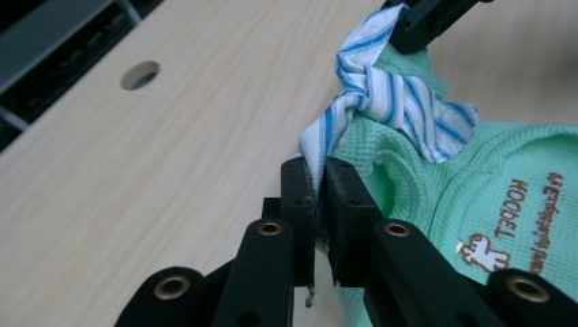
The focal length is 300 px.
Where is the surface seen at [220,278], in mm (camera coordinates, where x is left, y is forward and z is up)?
(15, 62, -24)

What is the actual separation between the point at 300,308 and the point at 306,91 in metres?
0.18

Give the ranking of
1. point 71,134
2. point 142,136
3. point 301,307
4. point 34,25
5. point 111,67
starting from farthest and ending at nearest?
point 34,25
point 111,67
point 71,134
point 142,136
point 301,307

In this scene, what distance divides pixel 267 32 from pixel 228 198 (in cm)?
20.9

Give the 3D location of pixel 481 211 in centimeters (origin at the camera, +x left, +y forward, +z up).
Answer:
(-12.4, 18.9, -3.1)

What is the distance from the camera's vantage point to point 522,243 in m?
0.17

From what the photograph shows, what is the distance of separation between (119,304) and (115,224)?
0.07 m

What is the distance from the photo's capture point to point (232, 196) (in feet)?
0.77

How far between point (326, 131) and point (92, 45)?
221.6 cm

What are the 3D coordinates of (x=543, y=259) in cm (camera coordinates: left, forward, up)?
(-14.6, 16.9, -5.5)

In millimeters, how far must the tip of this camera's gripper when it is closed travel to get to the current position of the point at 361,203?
40

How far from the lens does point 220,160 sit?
0.26 metres

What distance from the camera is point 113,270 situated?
22.1cm

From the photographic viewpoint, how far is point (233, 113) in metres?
0.28

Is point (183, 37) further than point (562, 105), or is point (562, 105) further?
point (183, 37)

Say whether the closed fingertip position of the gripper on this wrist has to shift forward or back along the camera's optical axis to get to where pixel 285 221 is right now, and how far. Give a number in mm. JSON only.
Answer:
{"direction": "back", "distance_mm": 42}

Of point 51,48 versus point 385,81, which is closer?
point 385,81

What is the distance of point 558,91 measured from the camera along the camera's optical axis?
8.78 inches

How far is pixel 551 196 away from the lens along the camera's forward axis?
18.5 cm

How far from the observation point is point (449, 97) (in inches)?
9.47

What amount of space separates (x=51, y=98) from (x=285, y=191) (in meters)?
2.00

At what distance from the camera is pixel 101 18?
183.2 cm

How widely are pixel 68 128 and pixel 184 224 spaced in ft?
0.68

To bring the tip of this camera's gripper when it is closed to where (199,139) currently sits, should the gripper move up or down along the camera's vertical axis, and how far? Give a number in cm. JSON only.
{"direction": "up", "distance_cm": 3.0}

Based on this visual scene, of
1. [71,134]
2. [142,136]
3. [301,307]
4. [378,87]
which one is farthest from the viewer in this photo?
[71,134]

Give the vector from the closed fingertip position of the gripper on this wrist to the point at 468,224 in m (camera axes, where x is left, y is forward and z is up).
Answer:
(-0.104, 0.073, -0.031)
